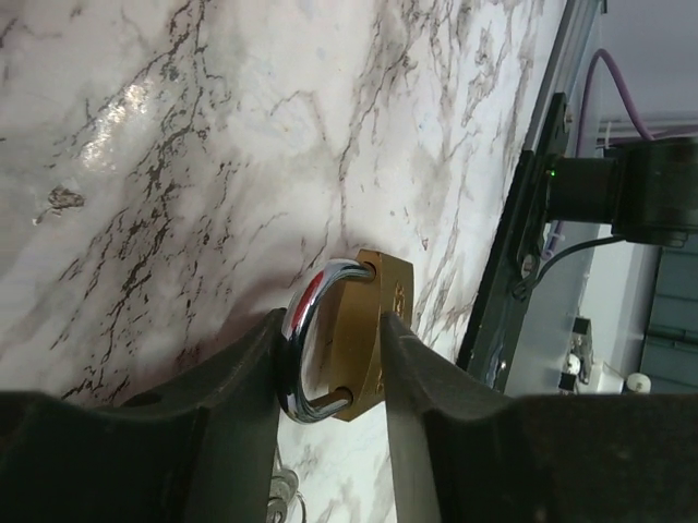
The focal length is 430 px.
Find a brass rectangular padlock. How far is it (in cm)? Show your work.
Location: (354, 364)
Endpoints: (352, 418), (388, 255)
Size in the image = √((388 - 352)² + (418 - 255)²) = 167 px
Real size ≈ 6.5 cm
Distance = focal length · real size / size in the image = 430 · 6.5 / 167 = 16.7 cm
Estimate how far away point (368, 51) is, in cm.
17.4
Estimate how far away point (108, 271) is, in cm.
10.4
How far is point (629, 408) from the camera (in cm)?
3.3
